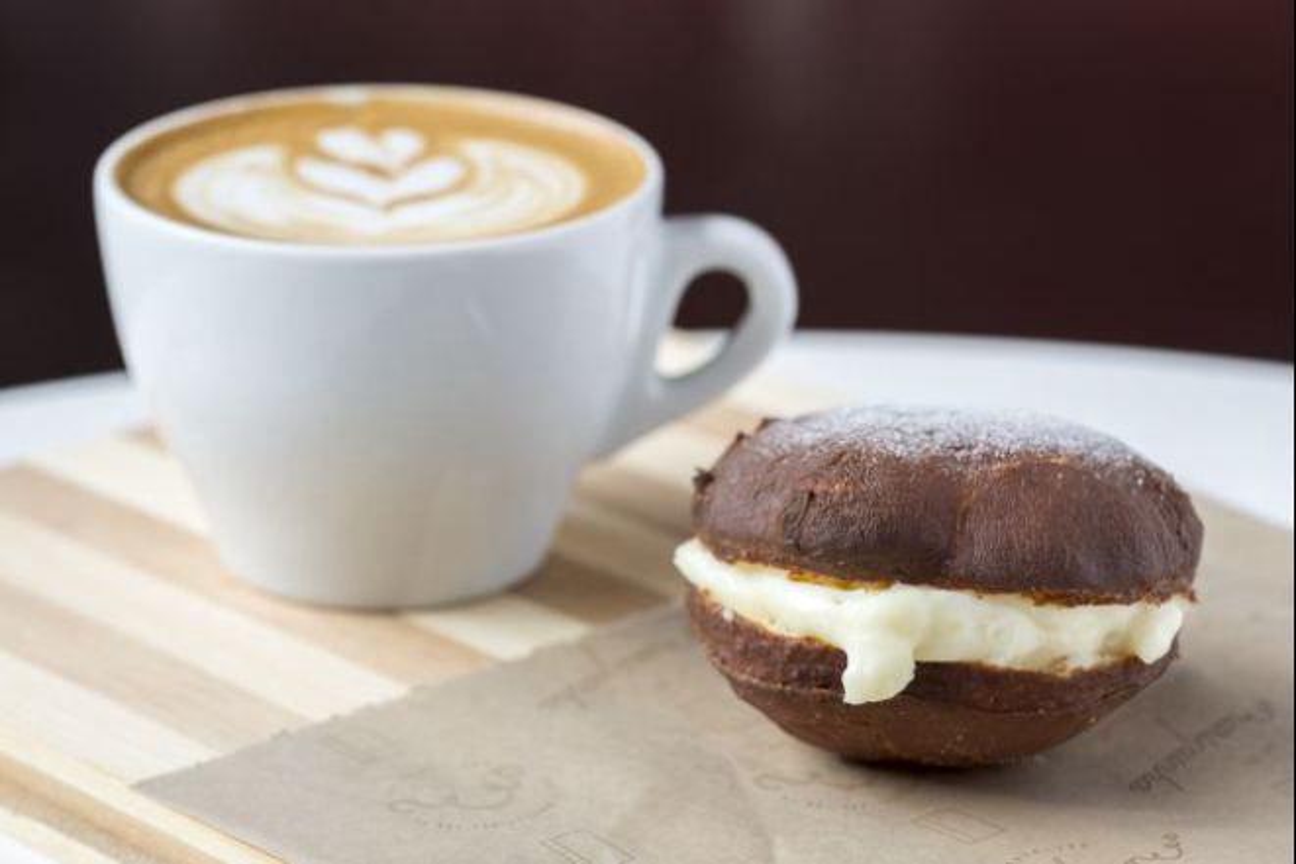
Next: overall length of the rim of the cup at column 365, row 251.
Roughly 3.9 in
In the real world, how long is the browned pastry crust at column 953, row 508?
Roughly 2.9 in
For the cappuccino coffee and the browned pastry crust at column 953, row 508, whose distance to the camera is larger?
The cappuccino coffee
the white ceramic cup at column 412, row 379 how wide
Roughly 3.5 in
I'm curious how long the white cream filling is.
Roughly 2.9 in
